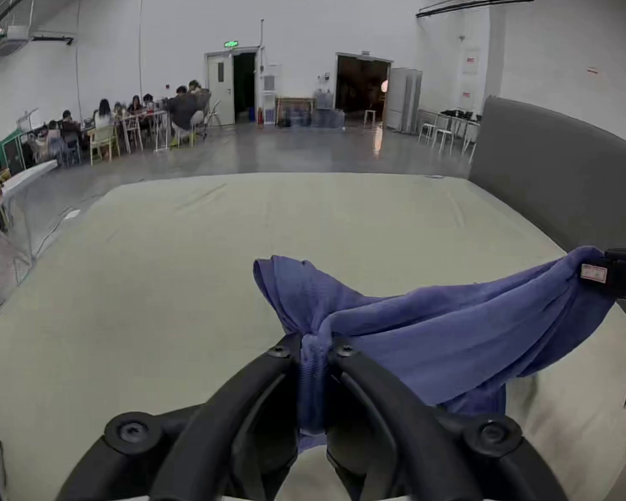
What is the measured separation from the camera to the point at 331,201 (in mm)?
840

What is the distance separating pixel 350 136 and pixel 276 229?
4.80m

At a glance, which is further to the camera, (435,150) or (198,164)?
(435,150)

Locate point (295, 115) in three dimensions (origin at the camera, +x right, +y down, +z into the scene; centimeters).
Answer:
(-44.0, -333.1, 535.9)

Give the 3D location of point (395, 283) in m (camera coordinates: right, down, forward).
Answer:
(0.183, 0.076, 0.518)

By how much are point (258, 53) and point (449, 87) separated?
5952 millimetres

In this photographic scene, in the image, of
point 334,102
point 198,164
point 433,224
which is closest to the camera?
point 433,224

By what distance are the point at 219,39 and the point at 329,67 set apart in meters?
3.03

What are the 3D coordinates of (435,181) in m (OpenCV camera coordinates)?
(0.622, -0.337, 1.092)

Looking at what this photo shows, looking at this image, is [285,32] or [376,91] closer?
[285,32]

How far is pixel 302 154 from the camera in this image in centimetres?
335.9

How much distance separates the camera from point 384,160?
11.011 feet

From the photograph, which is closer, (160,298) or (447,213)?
(160,298)

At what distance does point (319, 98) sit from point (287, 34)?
2014mm

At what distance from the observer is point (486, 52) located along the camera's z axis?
4074 millimetres

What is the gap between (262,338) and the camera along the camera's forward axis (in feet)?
1.31

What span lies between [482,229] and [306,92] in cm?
636.6

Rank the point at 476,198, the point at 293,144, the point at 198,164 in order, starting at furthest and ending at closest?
1. the point at 293,144
2. the point at 198,164
3. the point at 476,198

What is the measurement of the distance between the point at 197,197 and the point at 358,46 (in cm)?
686.9

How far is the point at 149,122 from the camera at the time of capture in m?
3.89

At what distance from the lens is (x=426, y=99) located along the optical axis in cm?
597.4

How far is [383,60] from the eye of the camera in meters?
5.19

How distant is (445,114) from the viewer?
14.922 ft
